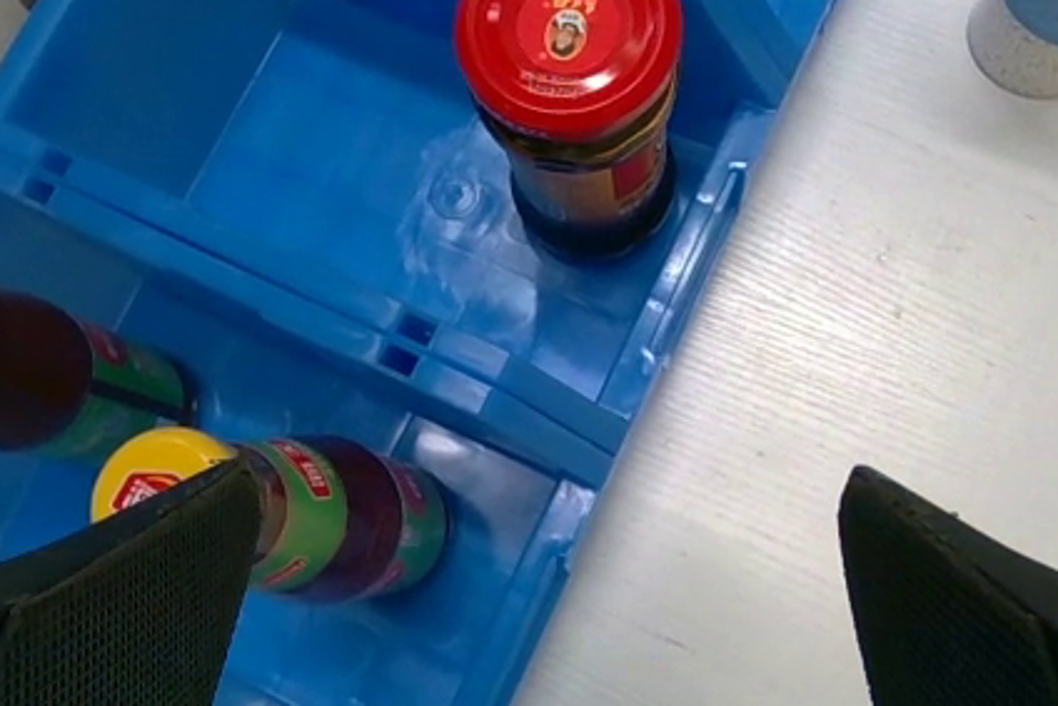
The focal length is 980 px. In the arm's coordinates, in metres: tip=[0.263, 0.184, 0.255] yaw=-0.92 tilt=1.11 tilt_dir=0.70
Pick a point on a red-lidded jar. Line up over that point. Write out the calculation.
Red-lidded jar: at (567, 36)
Where the gripper would land: (627, 554)
Error right in the image ≈ -0.010 m
Error up in the image ≈ 0.139 m
Image right, in the arm's axes = (cos(yaw), sin(yaw)) = (cos(-0.92), sin(-0.92)) = (0.606, -0.796)
Image up, in the arm's axes = (-sin(yaw), cos(yaw)) = (0.796, 0.606)
Move = error right * image right + error up * image up = -0.010 * (0.606, -0.796) + 0.139 * (0.796, 0.606) = (0.105, 0.092) m
Target = tip + move = (0.263, 0.184) + (0.105, 0.092) = (0.368, 0.276) m
Length of the move = sqrt(0.105^2 + 0.092^2) = 0.140 m
Lined up to begin with (within 0.02 m)? 0.140 >= 0.02, so no
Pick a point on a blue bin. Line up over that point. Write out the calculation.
Blue bin: at (223, 150)
Where the gripper would land: (627, 554)
Error right in the image ≈ -0.178 m
Error up in the image ≈ 0.174 m
Image right, in the arm's axes = (cos(yaw), sin(yaw)) = (cos(-0.92), sin(-0.92)) = (0.606, -0.796)
Image up, in the arm's axes = (-sin(yaw), cos(yaw)) = (0.796, 0.606)
Move = error right * image right + error up * image up = -0.178 * (0.606, -0.796) + 0.174 * (0.796, 0.606) = (0.031, 0.247) m
Target = tip + move = (0.263, 0.184) + (0.031, 0.247) = (0.294, 0.431) m
Length of the move = sqrt(0.031^2 + 0.247^2) = 0.249 m
Lined up to begin with (within 0.02 m)? 0.249 >= 0.02, so no
